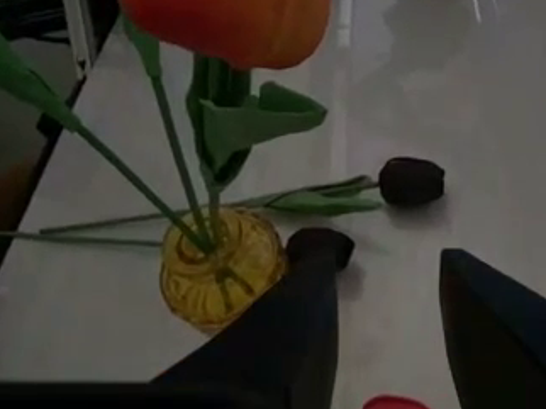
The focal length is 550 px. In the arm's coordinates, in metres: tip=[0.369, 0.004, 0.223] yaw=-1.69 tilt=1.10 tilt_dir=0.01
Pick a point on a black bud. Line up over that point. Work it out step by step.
Black bud: at (411, 180)
Spot straight below the gripper: below the image
Gap right in the image ≈ -0.011 m
Gap up in the image ≈ 0.188 m
Image right, in the arm's axes = (cos(yaw), sin(yaw)) = (cos(-1.69), sin(-1.69)) = (-0.119, -0.993)
Image up, in the arm's axes = (-sin(yaw), cos(yaw)) = (0.993, -0.119)
Move = gap right × image right + gap up × image up = -0.011 × (-0.119, -0.993) + 0.188 × (0.993, -0.119) = (0.188, -0.011) m
Target = tip + move = (0.369, 0.004) + (0.188, -0.011) = (0.557, -0.007) m
Distance to move = √(0.188² + (-0.011)²) = 0.188 m
Lined up before moving (within 0.02 m)? 0.188 ≥ 0.02, so no
